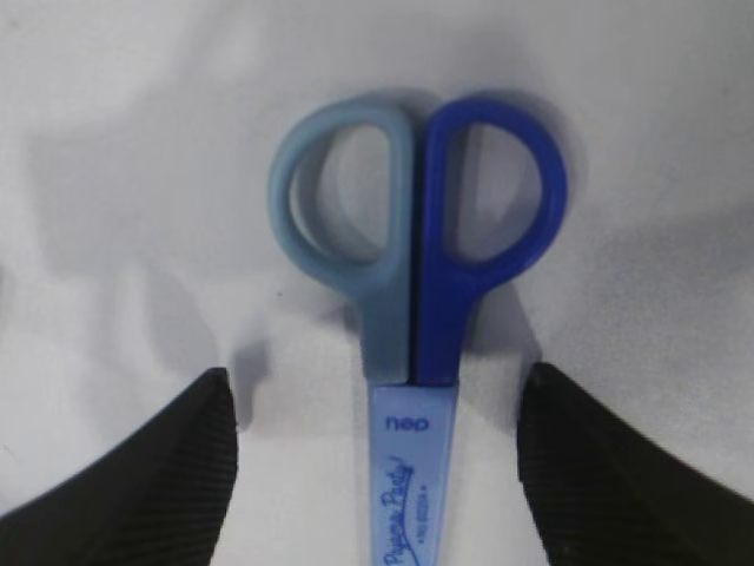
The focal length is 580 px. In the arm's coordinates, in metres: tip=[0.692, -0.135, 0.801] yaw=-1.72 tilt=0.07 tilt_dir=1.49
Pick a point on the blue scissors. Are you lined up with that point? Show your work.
Blue scissors: pixel (412, 320)
Going straight down, the gripper lands at: (374, 381)
Offset right in the picture ≈ 0.007 m
Offset up in the picture ≈ 0.016 m
Picture right, in the arm's axes = (cos(yaw), sin(yaw)) = (cos(-1.72), sin(-1.72)) = (-0.149, -0.989)
Picture up, in the arm's axes = (-sin(yaw), cos(yaw)) = (0.989, -0.149)
Move = offset right × picture right + offset up × picture up = 0.007 × (-0.149, -0.989) + 0.016 × (0.989, -0.149) = (0.015, -0.009) m
Goal = tip + move = (0.692, -0.135) + (0.015, -0.009) = (0.707, -0.144) m
Distance to move = √(0.015² + (-0.009)²) = 0.017 m
Lined up (within 0.02 m)? 0.017 < 0.02, so yes
